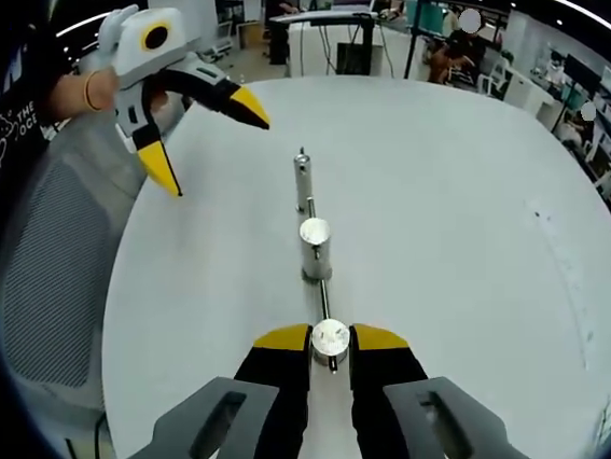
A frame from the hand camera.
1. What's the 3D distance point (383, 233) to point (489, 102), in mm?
677 millimetres.
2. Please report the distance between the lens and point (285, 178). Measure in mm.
259 millimetres.
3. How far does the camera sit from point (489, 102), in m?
0.452 metres.
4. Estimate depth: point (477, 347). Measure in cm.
13.7 centimetres.
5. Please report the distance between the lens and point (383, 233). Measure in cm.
21.1 centimetres.
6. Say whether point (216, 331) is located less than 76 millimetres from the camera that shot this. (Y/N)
N.
